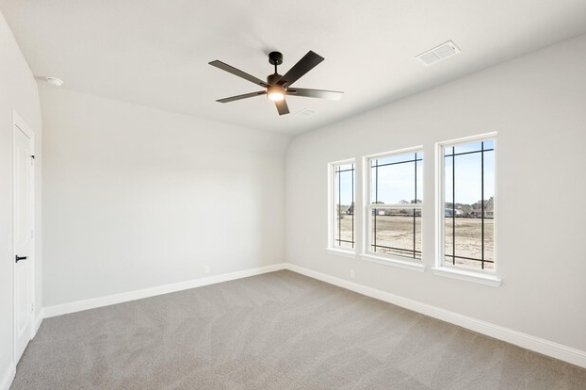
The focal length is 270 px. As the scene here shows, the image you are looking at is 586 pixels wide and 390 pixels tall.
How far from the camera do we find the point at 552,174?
8.36ft

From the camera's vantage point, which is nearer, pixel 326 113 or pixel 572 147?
pixel 572 147

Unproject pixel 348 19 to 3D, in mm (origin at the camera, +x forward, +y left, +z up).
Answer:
(2179, -441, 1404)

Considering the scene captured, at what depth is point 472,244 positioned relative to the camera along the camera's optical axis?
10.6 feet

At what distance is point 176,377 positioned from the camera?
2299 mm

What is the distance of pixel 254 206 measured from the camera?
5.62 m

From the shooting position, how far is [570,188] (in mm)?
2449

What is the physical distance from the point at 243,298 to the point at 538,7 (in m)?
4.52

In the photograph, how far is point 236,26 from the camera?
2.26m

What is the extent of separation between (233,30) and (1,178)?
2150 mm

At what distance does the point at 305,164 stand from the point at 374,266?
241 cm

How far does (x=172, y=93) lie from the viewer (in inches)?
141

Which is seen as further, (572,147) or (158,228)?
(158,228)

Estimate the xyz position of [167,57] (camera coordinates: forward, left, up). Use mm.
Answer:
(2738, 1255, 1367)

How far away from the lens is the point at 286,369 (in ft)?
7.85

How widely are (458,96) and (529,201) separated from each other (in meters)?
1.39

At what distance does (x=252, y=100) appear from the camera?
3.82 metres

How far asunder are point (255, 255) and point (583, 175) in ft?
15.8

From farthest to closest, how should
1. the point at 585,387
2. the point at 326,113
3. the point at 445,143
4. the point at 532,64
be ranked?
the point at 326,113
the point at 445,143
the point at 532,64
the point at 585,387

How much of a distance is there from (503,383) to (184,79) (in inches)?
168

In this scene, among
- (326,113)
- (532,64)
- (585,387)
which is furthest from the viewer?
(326,113)

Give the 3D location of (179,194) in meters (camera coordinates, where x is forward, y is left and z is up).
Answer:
(4.62, 1.92, 0.01)
